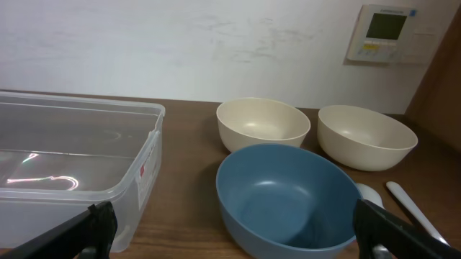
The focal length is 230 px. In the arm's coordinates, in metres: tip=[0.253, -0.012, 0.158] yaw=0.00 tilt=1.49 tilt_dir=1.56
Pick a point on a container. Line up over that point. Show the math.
Container: at (81, 143)
Going straight down, the gripper lands: below the image
Offset right in the image ≈ -0.225 m
Offset up in the image ≈ 0.246 m
Image right, in the arm's axes = (cos(yaw), sin(yaw)) = (cos(0.00), sin(0.00)) = (1.000, 0.000)
Image up, in the arm's axes = (-sin(yaw), cos(yaw)) = (0.000, 1.000)
Move = offset right × image right + offset up × image up = -0.225 × (1.000, 0.000) + 0.246 × (0.000, 1.000) = (-0.225, 0.246) m
Target = tip + move = (0.253, -0.012) + (-0.225, 0.246) = (0.028, 0.234) m
Distance to move = √((-0.225)² + 0.246²) = 0.333 m
Lined up before moving (within 0.02 m)? 0.333 ≥ 0.02, so no
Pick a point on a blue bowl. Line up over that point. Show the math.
Blue bowl: at (289, 194)
Going straight down, the gripper lands: below the image
Offset right in the image ≈ 0.099 m
Offset up in the image ≈ 0.178 m
Image right, in the arm's axes = (cos(yaw), sin(yaw)) = (cos(0.00), sin(0.00)) = (1.000, 0.000)
Image up, in the arm's axes = (-sin(yaw), cos(yaw)) = (0.000, 1.000)
Move = offset right × image right + offset up × image up = 0.099 × (1.000, 0.000) + 0.178 × (0.000, 1.000) = (0.099, 0.178) m
Target = tip + move = (0.253, -0.012) + (0.099, 0.178) = (0.352, 0.166) m
Distance to move = √(0.099² + 0.178²) = 0.204 m
Lined up before moving (within 0.02 m)? 0.204 ≥ 0.02, so no
